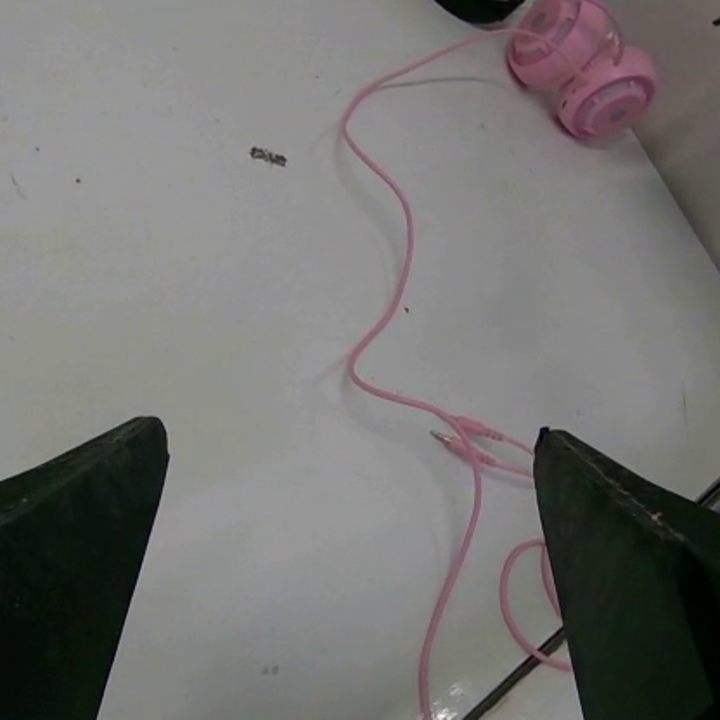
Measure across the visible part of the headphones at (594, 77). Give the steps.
True size ≈ 16.2 cm
Endpoints: (529, 9), (636, 120)
Size in the image = √((636 − 529)² + (120 − 9)²) = 154 px
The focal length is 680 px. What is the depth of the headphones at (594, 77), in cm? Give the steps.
Depth = focal length × true size / size in the image = 680 × 16.2 / 154 = 71.5 cm
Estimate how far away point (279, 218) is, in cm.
47.2
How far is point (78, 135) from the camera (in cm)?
41.2
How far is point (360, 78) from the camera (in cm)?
58.7
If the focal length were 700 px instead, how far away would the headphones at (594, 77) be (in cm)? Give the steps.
Depth = focal length × true size / size in the image = 700 × 16.2 / 154 = 73.6 cm
